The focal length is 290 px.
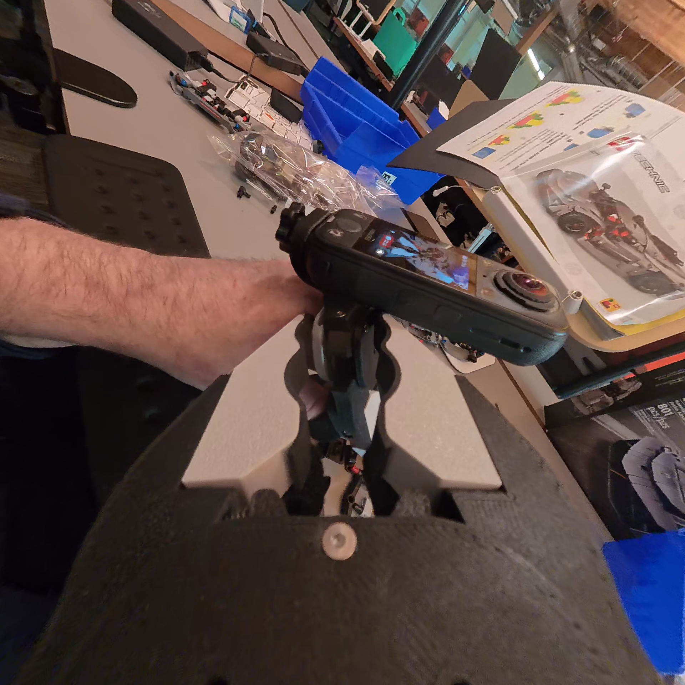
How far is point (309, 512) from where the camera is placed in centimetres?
20.6

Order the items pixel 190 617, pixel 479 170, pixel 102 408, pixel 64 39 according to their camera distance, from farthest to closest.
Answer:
pixel 479 170
pixel 64 39
pixel 102 408
pixel 190 617

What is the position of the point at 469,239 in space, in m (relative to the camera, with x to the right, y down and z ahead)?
(1.092, -0.887, 2.468)

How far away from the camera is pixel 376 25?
229.0cm

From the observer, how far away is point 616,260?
356 millimetres

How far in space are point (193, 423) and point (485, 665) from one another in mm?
72

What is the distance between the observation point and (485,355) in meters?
0.530

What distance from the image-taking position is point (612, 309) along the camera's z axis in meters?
0.332

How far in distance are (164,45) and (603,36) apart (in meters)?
7.489

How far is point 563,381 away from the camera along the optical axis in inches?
48.60

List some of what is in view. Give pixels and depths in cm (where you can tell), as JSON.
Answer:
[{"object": "clear plastic bag", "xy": [296, 174]}, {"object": "open instruction book", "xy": [578, 192], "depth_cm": 38.7}]

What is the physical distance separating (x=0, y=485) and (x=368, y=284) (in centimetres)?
27.6

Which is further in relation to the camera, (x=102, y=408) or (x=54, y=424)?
(x=54, y=424)

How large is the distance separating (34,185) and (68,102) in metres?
0.959

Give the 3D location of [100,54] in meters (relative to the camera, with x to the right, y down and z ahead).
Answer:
(-0.289, -0.343, 0.342)

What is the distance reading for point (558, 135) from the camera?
46.0cm

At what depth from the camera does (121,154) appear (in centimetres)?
26.0

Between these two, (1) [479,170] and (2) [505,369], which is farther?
(2) [505,369]
